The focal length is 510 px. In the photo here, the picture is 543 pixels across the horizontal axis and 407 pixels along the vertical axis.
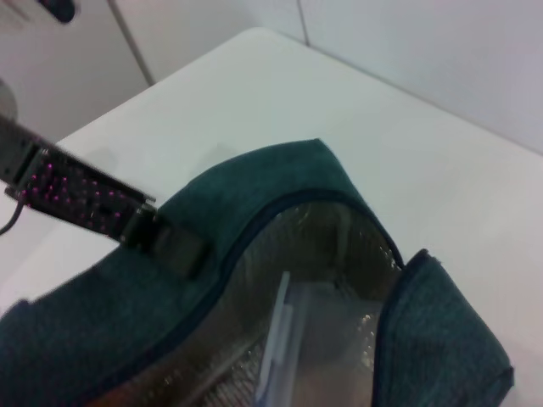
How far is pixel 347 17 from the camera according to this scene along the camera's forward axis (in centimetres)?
53.1

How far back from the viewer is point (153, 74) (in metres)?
1.323

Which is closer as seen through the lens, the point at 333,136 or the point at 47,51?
the point at 333,136

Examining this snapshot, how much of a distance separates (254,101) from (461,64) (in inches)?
10.45

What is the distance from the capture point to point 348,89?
1.940 ft

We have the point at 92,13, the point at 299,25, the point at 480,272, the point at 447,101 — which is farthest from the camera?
the point at 92,13

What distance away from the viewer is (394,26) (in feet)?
1.584

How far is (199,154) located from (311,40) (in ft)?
0.653

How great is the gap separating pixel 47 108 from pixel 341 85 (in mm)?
965

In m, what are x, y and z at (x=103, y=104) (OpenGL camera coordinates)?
(-0.454, 0.264, -1.356)

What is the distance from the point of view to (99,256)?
520 millimetres

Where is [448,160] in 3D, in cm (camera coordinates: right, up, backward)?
(15.9, 4.2, -47.9)

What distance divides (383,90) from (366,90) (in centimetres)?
1.9

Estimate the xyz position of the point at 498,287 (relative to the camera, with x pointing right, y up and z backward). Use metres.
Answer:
(0.165, -0.061, -0.386)

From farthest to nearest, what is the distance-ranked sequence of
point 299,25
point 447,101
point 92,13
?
point 92,13 → point 299,25 → point 447,101

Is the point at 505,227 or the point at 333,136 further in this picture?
the point at 333,136

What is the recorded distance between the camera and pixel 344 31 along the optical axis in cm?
55.5

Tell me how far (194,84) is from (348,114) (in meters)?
0.241

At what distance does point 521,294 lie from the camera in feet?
1.237

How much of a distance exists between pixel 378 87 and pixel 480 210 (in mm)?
203

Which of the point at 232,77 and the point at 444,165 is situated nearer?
the point at 444,165

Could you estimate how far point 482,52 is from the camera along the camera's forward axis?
41.7cm

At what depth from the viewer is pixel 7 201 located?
61.7cm
